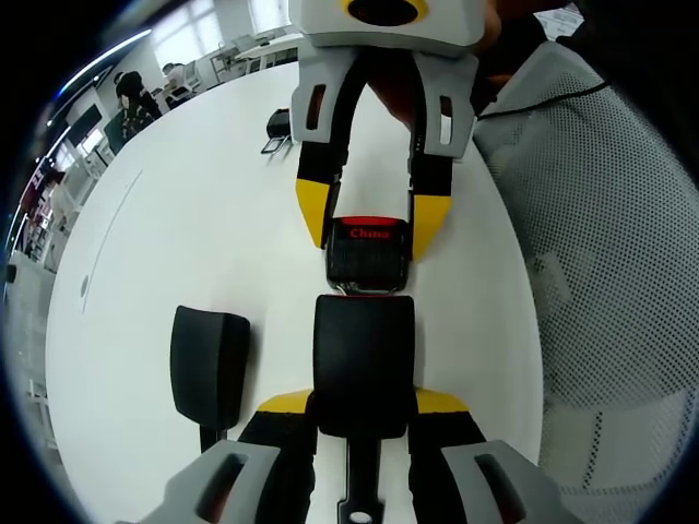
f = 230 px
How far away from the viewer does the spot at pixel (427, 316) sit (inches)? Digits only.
5.5
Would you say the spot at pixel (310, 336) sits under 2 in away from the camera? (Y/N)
N
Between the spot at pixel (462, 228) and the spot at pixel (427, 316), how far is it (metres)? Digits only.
0.075
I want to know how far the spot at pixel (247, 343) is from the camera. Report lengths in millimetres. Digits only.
132
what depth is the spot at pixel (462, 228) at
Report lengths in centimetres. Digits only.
16.3
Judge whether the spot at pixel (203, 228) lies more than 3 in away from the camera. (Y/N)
Y
